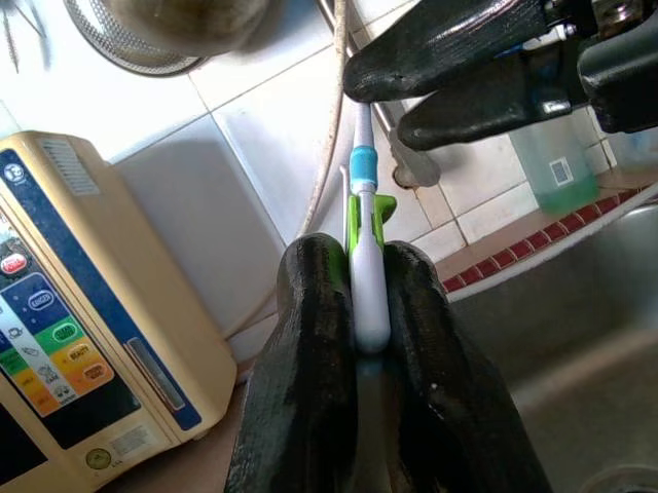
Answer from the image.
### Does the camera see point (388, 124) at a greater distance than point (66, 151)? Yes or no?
Yes.

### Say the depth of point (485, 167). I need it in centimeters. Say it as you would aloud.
Forty-nine centimetres.

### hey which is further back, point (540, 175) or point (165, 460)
Point (540, 175).

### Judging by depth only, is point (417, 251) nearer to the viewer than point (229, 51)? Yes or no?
Yes.

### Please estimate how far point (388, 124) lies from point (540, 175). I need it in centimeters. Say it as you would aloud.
Seventeen centimetres.

